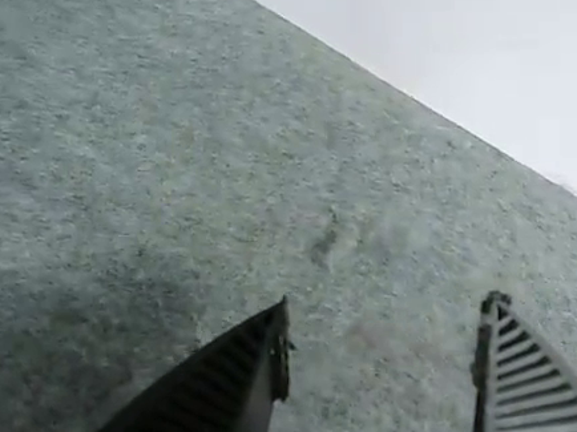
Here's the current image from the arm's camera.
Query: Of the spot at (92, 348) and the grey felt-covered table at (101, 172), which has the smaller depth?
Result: spot at (92, 348)
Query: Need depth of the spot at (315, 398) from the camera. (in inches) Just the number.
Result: 9
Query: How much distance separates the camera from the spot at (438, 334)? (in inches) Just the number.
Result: 11
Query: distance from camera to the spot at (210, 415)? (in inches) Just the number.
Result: 4
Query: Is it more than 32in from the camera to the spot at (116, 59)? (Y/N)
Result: N
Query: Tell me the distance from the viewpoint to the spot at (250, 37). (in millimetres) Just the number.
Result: 433
